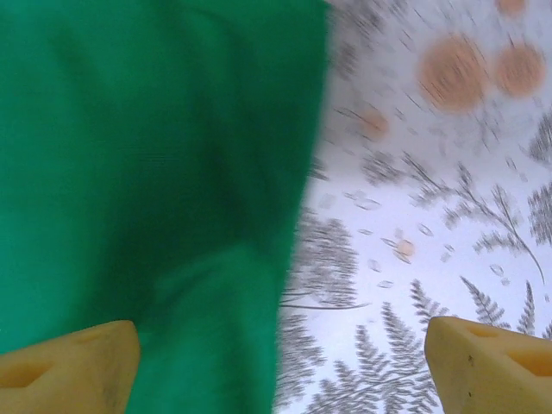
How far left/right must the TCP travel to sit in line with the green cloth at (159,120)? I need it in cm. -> Roughly 5.2 centimetres to the left.
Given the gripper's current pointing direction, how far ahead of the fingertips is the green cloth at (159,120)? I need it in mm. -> About 79 millimetres.
